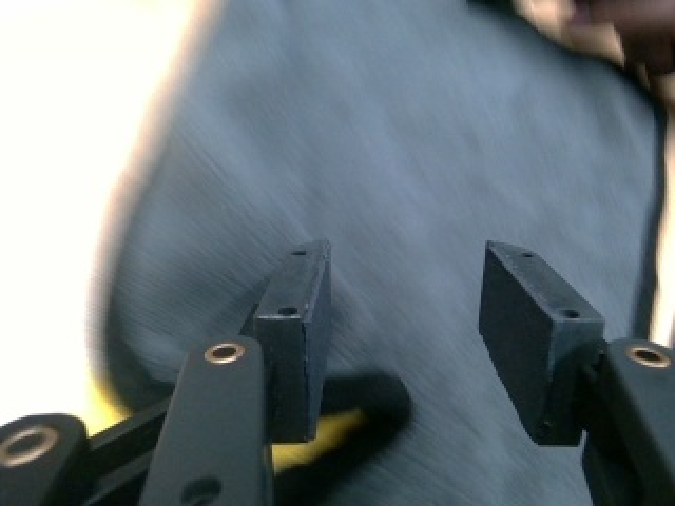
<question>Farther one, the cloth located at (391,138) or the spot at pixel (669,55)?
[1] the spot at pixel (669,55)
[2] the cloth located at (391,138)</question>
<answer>1</answer>
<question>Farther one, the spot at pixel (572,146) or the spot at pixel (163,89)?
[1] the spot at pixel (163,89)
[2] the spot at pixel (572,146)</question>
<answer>2</answer>
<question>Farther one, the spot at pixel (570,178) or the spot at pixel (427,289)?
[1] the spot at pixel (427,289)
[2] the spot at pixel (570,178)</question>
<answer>2</answer>
